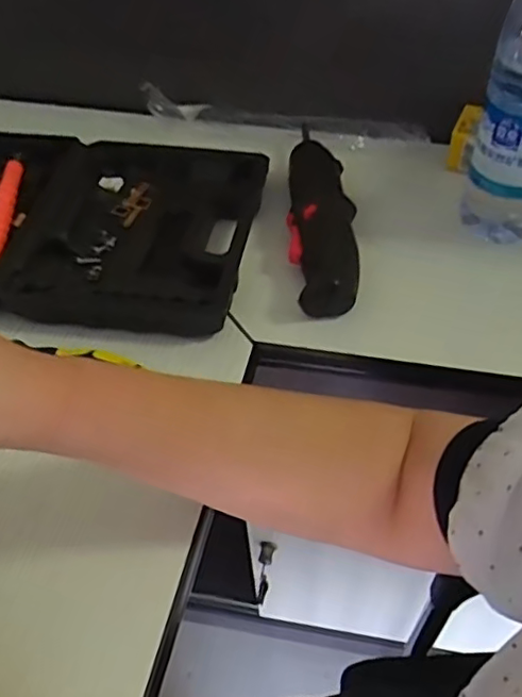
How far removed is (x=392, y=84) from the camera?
64.7 centimetres

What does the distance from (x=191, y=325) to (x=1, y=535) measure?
0.600 feet

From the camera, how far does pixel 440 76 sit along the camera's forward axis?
0.626 metres

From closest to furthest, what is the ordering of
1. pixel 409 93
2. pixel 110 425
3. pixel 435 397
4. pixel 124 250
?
pixel 110 425, pixel 435 397, pixel 124 250, pixel 409 93

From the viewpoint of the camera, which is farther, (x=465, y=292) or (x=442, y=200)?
(x=442, y=200)

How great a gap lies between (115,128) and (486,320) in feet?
1.442

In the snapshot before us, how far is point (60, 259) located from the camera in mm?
511

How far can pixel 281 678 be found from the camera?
100.8cm

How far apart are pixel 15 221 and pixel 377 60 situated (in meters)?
0.368

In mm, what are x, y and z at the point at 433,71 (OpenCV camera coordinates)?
(168, -268, 624)

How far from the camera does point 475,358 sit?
0.509 m

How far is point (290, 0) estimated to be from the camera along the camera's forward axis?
0.582 m

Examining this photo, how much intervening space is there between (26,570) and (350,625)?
725mm

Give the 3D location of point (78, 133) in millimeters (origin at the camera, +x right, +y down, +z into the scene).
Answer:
(-194, -229, 711)

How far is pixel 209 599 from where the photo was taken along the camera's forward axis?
3.208 feet

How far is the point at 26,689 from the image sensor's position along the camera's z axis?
0.320m

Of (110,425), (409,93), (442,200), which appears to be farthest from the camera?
(409,93)

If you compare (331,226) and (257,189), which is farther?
(257,189)

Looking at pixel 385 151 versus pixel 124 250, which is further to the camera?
pixel 385 151

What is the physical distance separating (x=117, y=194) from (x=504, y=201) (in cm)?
32.8

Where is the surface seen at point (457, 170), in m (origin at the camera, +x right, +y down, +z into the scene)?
(0.182, -0.163, 0.587)

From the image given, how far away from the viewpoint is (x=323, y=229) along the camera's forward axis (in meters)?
0.483

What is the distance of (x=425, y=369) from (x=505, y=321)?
10.2 centimetres
